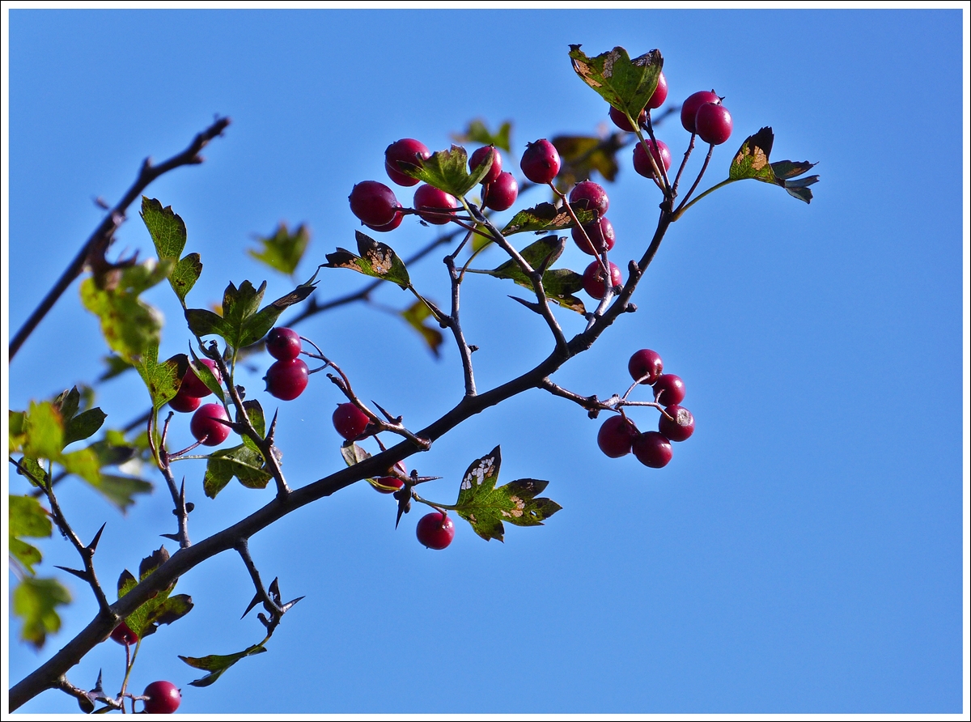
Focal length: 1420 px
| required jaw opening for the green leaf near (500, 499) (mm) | 25 |
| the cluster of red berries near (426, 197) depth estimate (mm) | 362 |
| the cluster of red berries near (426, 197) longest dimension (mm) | 43 |
